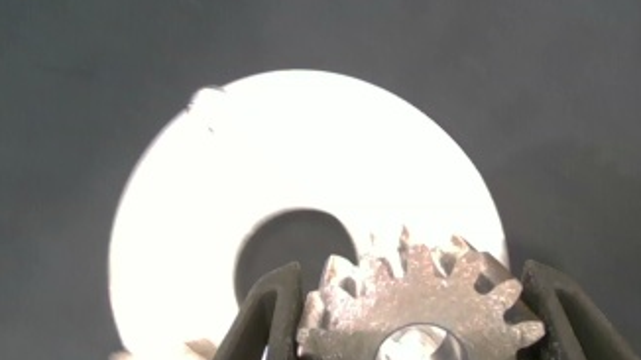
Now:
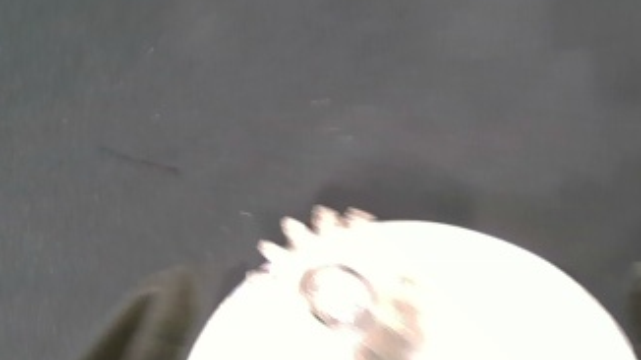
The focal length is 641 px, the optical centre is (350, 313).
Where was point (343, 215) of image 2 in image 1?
[215, 87]
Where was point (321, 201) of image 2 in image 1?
[197, 80]
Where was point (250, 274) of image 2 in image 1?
[151, 146]
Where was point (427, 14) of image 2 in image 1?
out of view
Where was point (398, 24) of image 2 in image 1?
out of view
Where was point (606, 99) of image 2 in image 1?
out of view
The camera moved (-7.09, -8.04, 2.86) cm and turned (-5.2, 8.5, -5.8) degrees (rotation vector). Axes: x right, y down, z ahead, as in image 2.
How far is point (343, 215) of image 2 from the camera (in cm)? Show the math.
Same point in image 1: (215, 87)
Lens distortion: small
Without the rotation = (215, 87) rotated by (5.2, -8.5, 5.8) degrees = (133, -11)
Shift in y = -11 - 215 = -226 px
Pixels from centre = -11 - 313 = -324 px
Depth = (focal length * move down - pixels from centre * move ahead) / shift = (641 * (-8.04) - (-324) * 2.86) / (-226) = (-5153.64 - (-926.64)) / (-226) = -4227 / (-226) = 18.7 cm
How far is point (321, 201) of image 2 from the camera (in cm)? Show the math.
Same point in image 1: (197, 80)
Lens distortion: small
Without the rotation = (197, 80) rotated by (5.2, -8.5, 5.8) degrees = (114, -22)
Shift in y = -22 - 201 = -223 px
Pixels from centre = -22 - 313 = -335 px
Depth = (focal length * move down - pixels from centre * move ahead) / shift = (641 * (-8.04) - (-335) * 2.86) / (-223) = (-5153.64 - (-958.1)) / (-223) = -4195.54 / (-223) = 18.8 cm
